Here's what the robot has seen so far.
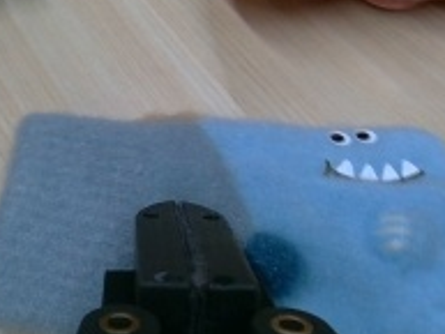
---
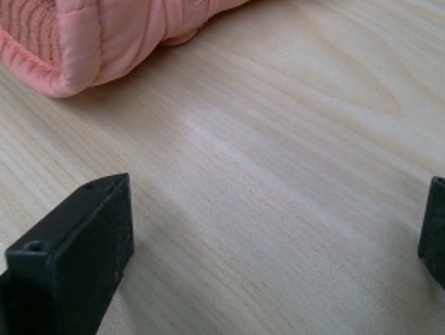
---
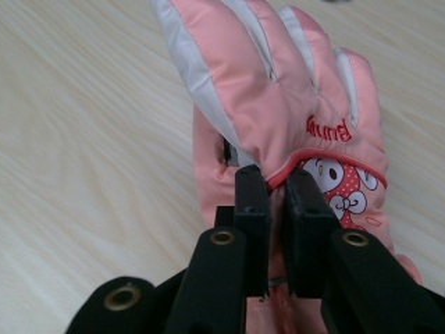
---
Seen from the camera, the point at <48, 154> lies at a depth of 21.6 centimetres.
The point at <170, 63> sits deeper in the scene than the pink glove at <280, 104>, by 13.6 centimetres.
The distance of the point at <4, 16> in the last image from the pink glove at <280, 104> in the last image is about 29.7 centimetres.
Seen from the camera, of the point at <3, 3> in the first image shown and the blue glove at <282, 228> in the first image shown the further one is the point at <3, 3> in the first image shown.
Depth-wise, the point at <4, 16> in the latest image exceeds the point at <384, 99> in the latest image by 6.5 centimetres.
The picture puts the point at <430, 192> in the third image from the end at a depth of 13.2 centimetres.
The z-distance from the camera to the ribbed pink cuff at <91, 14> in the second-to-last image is 9.4 centimetres.
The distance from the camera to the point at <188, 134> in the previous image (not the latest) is 12.4 centimetres.
